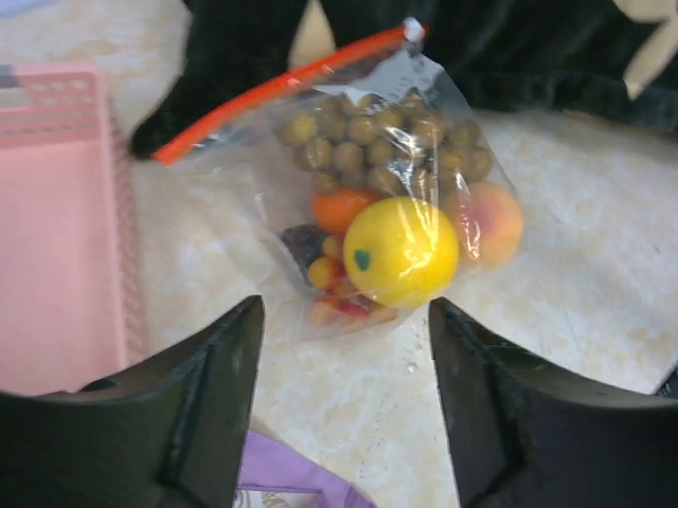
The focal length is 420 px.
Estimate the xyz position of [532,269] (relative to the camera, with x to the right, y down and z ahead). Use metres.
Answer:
(0.191, 0.015, 0.419)

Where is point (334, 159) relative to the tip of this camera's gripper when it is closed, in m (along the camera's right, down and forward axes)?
(-0.008, -0.089, 0.153)

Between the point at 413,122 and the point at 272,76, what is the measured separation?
148 millimetres

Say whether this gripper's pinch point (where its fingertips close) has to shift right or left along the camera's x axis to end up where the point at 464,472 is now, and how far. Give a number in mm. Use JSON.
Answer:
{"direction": "right", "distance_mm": 30}

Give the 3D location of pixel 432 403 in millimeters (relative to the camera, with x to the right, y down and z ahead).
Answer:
(76, 129, 356)

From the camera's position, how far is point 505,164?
0.462 meters

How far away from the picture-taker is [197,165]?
40.4 cm

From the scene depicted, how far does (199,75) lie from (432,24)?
0.687 feet

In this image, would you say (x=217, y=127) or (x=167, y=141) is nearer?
(x=217, y=127)

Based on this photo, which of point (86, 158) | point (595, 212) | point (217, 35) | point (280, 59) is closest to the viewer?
point (217, 35)

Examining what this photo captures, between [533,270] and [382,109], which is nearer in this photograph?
[382,109]

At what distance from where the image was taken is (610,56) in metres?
0.403

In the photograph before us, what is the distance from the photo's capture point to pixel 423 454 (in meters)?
0.340

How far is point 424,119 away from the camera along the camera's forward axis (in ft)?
0.967

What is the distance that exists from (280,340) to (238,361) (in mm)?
245

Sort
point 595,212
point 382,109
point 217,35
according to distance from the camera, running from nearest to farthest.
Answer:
point 382,109 → point 217,35 → point 595,212

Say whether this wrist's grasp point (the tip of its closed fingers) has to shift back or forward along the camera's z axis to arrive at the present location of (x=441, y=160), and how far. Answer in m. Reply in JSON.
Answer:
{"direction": "forward", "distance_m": 0.145}

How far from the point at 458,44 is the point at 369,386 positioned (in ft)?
1.042

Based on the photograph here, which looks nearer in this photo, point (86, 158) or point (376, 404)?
point (376, 404)

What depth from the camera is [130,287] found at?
0.310 m

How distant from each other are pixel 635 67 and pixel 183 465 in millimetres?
517

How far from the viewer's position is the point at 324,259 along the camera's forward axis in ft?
1.049

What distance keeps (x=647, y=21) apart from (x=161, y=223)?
48.5 cm

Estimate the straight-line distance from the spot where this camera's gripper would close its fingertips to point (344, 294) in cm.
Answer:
15.3

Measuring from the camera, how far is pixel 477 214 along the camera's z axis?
30.5 centimetres

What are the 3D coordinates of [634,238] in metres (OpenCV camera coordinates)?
(0.320, -0.018, 0.453)

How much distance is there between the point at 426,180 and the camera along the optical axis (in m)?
0.288
